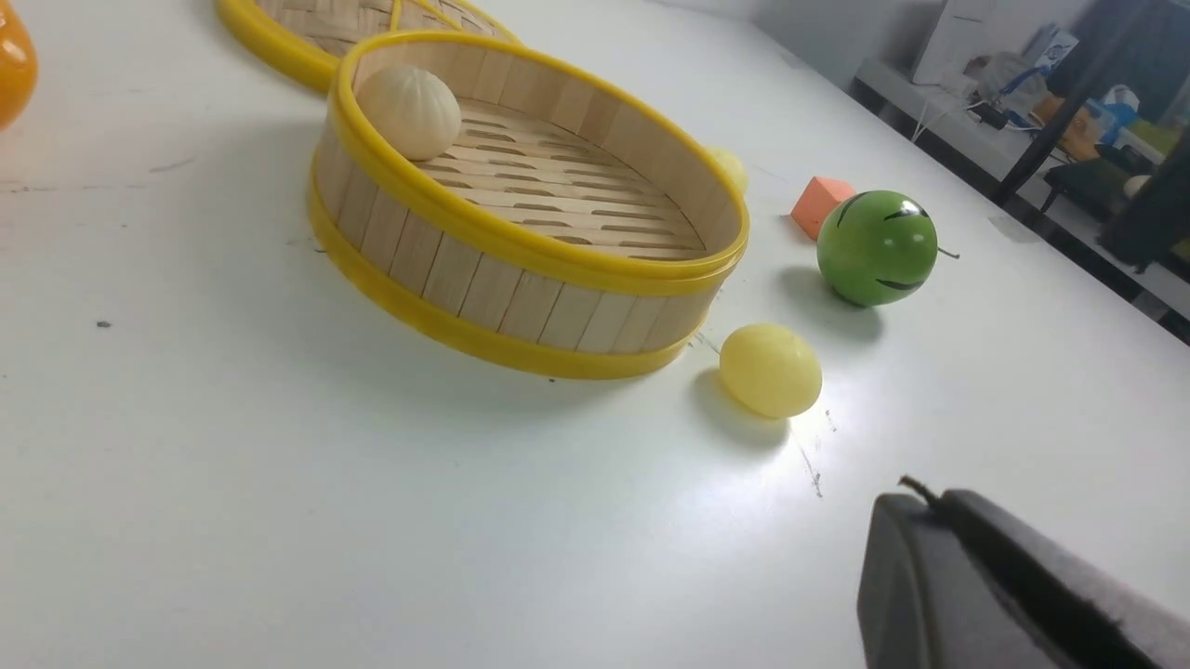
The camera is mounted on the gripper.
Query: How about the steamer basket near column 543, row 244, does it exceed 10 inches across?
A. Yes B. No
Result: B
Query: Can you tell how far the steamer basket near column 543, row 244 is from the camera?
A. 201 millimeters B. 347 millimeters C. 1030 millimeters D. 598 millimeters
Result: B
